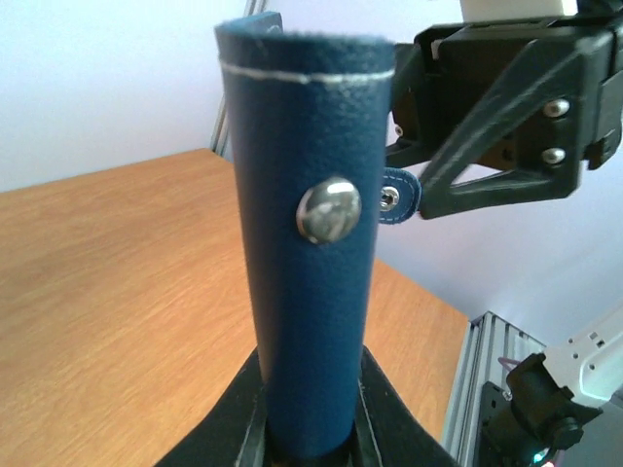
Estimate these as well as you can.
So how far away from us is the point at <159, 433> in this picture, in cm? 37.7 centimetres.
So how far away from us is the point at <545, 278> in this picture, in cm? 71.7 centimetres.
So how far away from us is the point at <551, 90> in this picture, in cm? 13.8 centimetres.
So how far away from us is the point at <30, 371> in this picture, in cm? 37.9 centimetres.
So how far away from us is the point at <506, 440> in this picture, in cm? 48.4 centimetres.
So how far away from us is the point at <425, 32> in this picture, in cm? 20.4 centimetres.
